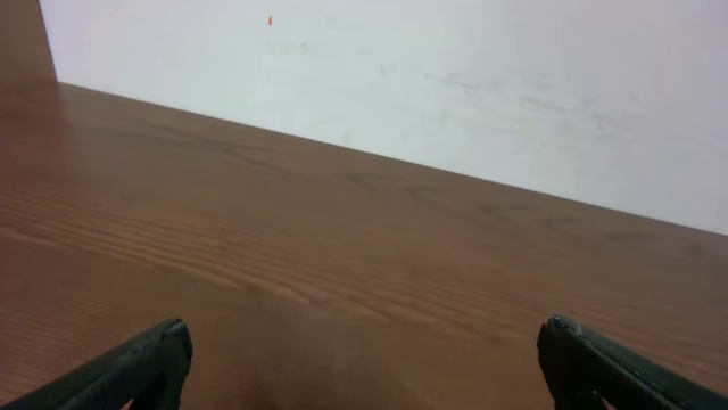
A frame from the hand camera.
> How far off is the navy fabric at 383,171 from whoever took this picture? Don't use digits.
Navy fabric not found.
